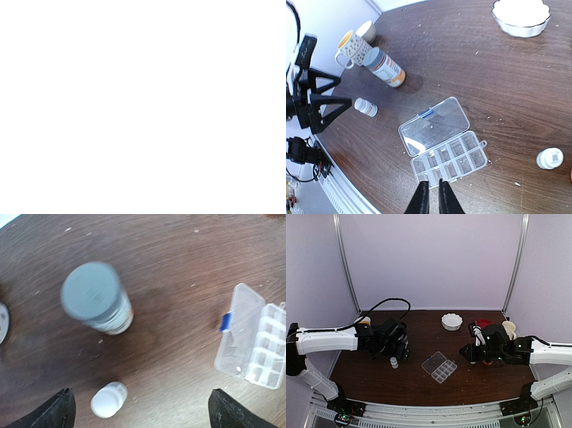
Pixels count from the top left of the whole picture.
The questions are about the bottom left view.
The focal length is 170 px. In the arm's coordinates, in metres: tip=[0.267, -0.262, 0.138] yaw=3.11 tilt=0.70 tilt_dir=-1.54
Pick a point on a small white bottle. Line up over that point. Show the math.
Small white bottle: pixel (109, 399)
Where the gripper would land: (147, 378)
Error right in the image ≈ -0.038 m
Error up in the image ≈ -0.018 m
Image right, in the arm's axes = (cos(yaw), sin(yaw)) = (cos(3.11), sin(3.11)) = (-1.000, 0.032)
Image up, in the arm's axes = (-sin(yaw), cos(yaw)) = (-0.032, -1.000)
Move = error right × image right + error up × image up = -0.038 × (-1.000, 0.032) + (-0.018) × (-0.032, -1.000) = (0.039, 0.017) m
Target = tip + move = (0.267, -0.262) + (0.039, 0.017) = (0.306, -0.245) m
Distance to move = √(0.039² + 0.017²) = 0.043 m
Lined up before the move (within 0.02 m)? 0.043 ≥ 0.02, so no
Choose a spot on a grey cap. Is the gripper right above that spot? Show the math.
Grey cap: pixel (97, 298)
Where the gripper would land: (147, 378)
Error right in the image ≈ -0.037 m
Error up in the image ≈ 0.074 m
Image right, in the arm's axes = (cos(yaw), sin(yaw)) = (cos(3.11), sin(3.11)) = (-1.000, 0.032)
Image up, in the arm's axes = (-sin(yaw), cos(yaw)) = (-0.032, -1.000)
Move = error right × image right + error up × image up = -0.037 × (-1.000, 0.032) + 0.074 × (-0.032, -1.000) = (0.035, -0.075) m
Target = tip + move = (0.267, -0.262) + (0.035, -0.075) = (0.302, -0.337) m
Distance to move = √(0.035² + (-0.075)²) = 0.083 m
Lined up (within 0.02 m)? 0.083 ≥ 0.02, so no
